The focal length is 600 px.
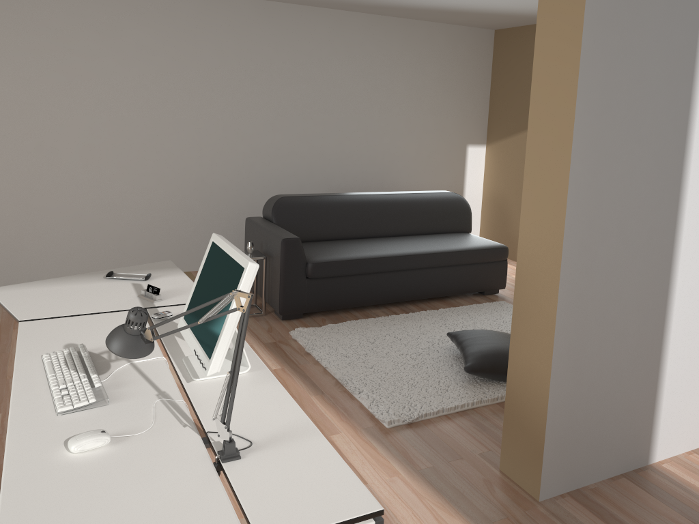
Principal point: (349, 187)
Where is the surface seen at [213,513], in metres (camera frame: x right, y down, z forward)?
(-0.31, 0.74, 1.36)

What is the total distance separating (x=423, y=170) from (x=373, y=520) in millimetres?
5608

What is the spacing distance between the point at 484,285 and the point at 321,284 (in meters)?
1.61

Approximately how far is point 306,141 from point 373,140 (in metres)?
0.78

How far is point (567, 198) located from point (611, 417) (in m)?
1.08

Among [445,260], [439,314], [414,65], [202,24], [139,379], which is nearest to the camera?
[139,379]

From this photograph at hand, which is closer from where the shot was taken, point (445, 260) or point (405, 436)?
point (405, 436)

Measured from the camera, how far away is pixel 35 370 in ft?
6.65

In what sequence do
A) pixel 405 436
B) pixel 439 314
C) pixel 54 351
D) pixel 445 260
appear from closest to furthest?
pixel 54 351, pixel 405 436, pixel 439 314, pixel 445 260

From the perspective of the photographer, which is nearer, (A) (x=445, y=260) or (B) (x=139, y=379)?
(B) (x=139, y=379)

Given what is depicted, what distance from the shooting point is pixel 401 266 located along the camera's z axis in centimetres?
491

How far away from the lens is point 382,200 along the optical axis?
5611 millimetres

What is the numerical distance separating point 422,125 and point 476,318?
2.69 meters

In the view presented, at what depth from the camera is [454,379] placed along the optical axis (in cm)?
363

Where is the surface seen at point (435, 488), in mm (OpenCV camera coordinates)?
(375, 1309, 2611)

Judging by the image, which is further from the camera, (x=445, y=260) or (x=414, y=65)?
(x=414, y=65)

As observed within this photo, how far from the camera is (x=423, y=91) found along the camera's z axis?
6.73 meters

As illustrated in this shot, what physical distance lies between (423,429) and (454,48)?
4.76 meters

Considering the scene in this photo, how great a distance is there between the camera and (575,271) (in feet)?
8.09

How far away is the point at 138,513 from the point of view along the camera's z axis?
53.2 inches

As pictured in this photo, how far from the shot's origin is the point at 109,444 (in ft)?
5.30

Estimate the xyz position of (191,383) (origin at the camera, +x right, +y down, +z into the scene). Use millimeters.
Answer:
(-523, 649, 1986)

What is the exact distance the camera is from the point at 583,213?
2.44 metres
